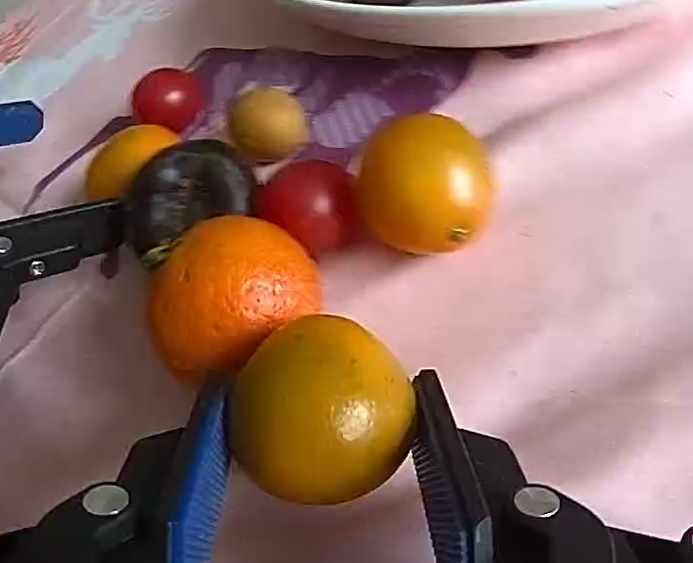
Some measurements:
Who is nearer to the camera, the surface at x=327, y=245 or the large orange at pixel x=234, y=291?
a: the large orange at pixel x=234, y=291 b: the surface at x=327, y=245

a

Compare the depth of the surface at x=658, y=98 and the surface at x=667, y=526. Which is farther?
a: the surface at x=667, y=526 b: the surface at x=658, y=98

b

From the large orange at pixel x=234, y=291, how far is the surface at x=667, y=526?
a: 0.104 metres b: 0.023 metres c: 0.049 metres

a

